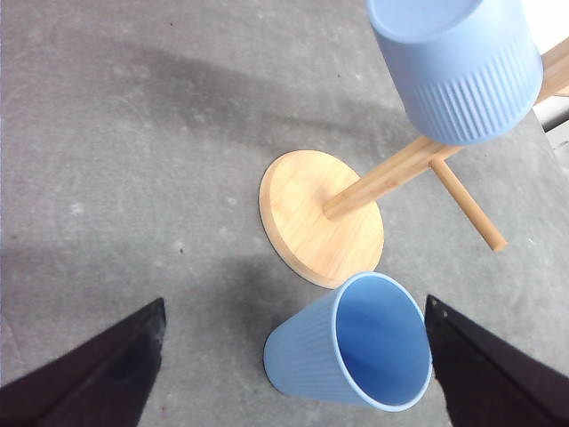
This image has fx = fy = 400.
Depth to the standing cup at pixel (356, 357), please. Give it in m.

Depth: 0.32 meters.

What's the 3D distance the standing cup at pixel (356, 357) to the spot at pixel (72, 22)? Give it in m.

It's about 0.37 meters.

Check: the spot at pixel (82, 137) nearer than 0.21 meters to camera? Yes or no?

No

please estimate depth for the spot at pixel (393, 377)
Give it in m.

It's about 0.28 meters away.

